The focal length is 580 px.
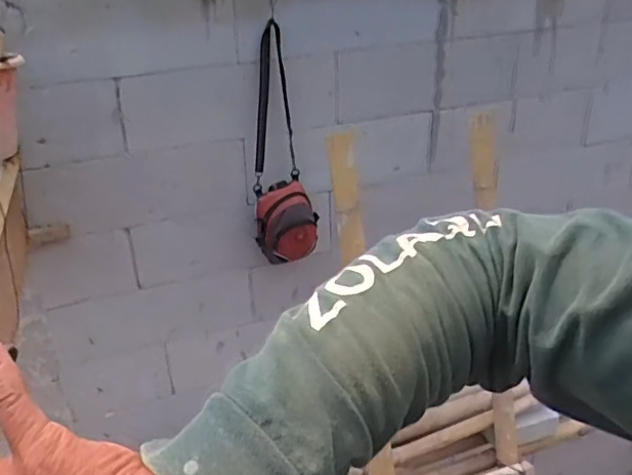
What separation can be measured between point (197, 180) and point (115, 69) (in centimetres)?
36.3

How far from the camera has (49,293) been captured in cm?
161.1

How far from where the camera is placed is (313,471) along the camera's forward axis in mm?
246

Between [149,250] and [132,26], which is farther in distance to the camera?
[149,250]

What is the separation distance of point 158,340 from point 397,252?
162.1cm

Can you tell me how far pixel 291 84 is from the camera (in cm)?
164.3

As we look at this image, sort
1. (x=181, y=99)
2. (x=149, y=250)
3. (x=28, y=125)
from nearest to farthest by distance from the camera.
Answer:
(x=28, y=125) < (x=181, y=99) < (x=149, y=250)

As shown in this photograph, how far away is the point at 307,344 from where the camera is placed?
0.895 ft

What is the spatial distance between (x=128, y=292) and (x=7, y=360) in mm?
1523

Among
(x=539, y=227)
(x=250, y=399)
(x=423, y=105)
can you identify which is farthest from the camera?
(x=423, y=105)

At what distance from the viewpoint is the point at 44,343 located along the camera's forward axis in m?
1.656

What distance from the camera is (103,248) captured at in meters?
1.626

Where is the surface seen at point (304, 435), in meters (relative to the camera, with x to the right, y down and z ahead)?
(-0.005, 0.085, 0.251)

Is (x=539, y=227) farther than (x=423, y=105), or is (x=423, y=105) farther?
(x=423, y=105)

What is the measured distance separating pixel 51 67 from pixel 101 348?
0.838m

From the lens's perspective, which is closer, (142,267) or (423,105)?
(142,267)

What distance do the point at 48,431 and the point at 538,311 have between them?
0.231 m

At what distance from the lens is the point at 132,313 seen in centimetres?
174.9

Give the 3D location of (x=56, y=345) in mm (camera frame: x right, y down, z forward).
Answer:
(-771, 321, 1673)

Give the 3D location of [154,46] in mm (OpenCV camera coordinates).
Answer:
(-422, -497, 1480)

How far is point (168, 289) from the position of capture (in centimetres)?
176.7

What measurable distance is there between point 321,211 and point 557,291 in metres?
1.583

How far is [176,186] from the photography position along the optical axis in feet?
5.276
